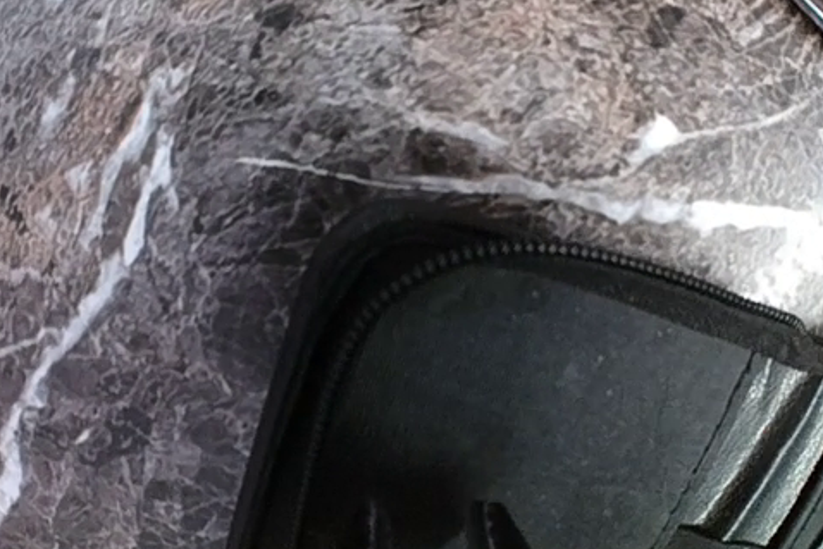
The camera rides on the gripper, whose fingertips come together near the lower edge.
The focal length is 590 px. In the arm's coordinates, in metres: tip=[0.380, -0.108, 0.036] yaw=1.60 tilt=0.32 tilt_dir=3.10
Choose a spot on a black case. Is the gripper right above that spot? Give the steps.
Black case: at (519, 429)
Spot straight below the gripper: (429, 489)
Gap right in the picture: about 0.017 m
Gap up in the picture: about 0.012 m
Picture right, in the arm's axes = (cos(yaw), sin(yaw)) = (cos(1.60), sin(1.60)) = (-0.029, 1.000)
Picture up, in the arm's axes = (-sin(yaw), cos(yaw)) = (-1.000, -0.029)
Move = gap right * picture right + gap up * picture up = 0.017 * (-0.029, 1.000) + 0.012 * (-1.000, -0.029) = (-0.012, 0.017) m
Target = tip + move = (0.380, -0.108) + (-0.012, 0.017) = (0.368, -0.091) m
Distance to move = sqrt((-0.012)^2 + 0.017^2) = 0.021 m
Lined up (within 0.02 m)? 0.021 >= 0.02, so no
